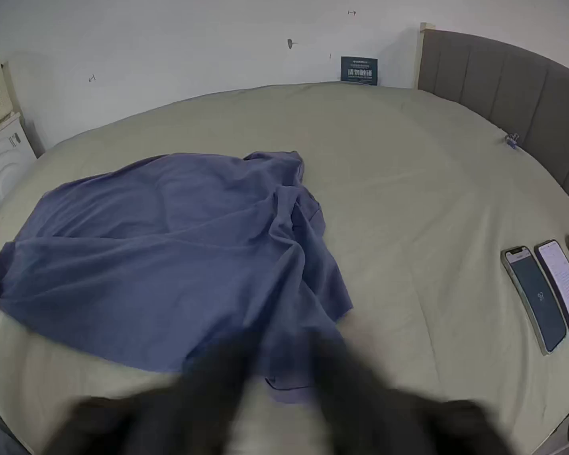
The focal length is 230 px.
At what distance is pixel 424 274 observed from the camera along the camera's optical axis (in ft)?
0.645

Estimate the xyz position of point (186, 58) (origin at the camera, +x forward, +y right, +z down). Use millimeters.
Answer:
(740, -419, -732)

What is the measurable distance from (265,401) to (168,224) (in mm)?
201

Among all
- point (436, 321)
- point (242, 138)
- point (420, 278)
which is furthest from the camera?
point (242, 138)

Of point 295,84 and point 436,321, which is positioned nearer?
point 436,321

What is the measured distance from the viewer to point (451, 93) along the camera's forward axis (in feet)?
1.912

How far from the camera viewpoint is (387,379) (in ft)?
0.458

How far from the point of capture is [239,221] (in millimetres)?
221

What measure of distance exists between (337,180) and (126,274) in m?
0.280

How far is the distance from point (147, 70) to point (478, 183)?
4.018 feet

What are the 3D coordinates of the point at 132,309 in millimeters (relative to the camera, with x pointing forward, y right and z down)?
(176, -145, 78)

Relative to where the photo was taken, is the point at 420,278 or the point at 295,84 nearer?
the point at 420,278

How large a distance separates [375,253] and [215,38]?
1.019 metres

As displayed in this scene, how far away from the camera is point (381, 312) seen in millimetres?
178

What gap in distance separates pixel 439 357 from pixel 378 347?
0.194 ft

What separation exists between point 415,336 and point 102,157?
74.0 cm

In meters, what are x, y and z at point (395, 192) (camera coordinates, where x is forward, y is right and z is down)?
(0.276, 0.147, -0.047)

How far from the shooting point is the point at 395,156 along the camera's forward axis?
0.337 metres

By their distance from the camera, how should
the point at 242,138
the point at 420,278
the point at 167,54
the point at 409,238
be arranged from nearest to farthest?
the point at 420,278 → the point at 409,238 → the point at 242,138 → the point at 167,54

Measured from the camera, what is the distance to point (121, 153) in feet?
1.510

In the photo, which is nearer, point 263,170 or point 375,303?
point 375,303

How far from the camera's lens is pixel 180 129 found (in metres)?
0.512

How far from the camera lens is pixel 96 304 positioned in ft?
0.564
